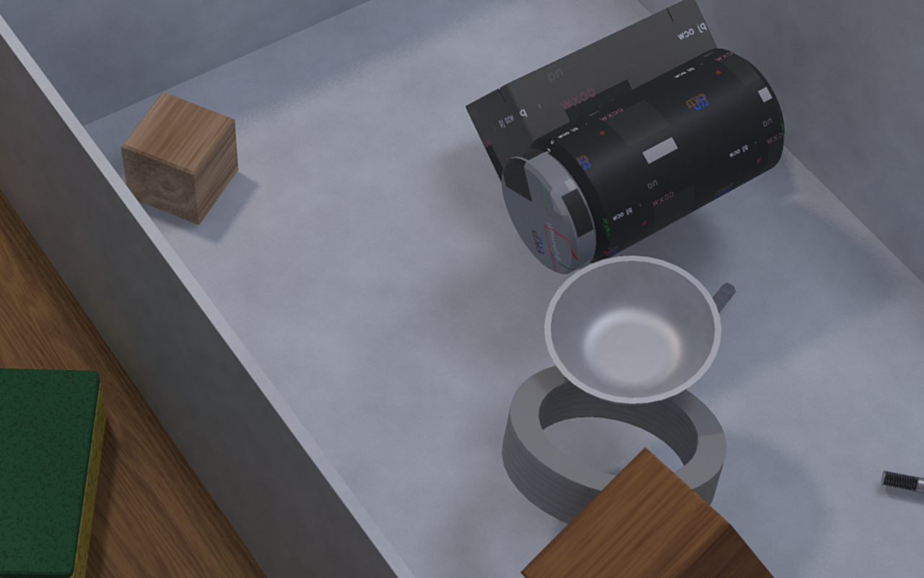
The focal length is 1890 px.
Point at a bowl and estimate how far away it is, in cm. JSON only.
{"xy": [632, 330], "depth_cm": 92.3}
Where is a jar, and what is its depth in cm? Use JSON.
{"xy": [643, 160], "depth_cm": 93.3}
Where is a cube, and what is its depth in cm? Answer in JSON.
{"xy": [180, 157], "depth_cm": 100.9}
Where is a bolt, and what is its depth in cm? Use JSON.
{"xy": [902, 481], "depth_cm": 94.8}
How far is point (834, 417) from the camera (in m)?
0.98
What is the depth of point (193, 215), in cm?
103.3
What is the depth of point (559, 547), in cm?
80.1
